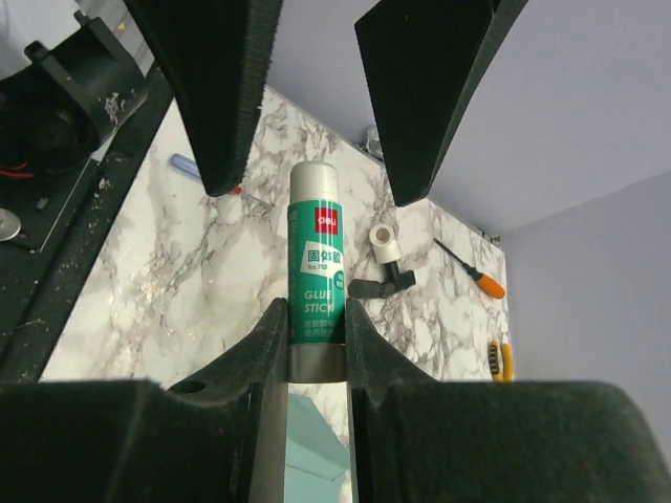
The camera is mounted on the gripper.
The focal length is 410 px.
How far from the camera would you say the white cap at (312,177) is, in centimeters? 14.1 centimeters
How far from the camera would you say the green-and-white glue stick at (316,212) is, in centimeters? 13.8 centimeters
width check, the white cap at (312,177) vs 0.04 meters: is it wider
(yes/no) No
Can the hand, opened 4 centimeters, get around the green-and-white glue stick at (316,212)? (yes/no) Yes
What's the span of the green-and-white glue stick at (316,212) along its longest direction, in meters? 0.074 meters
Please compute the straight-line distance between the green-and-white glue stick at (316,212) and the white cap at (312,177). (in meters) 0.013 meters
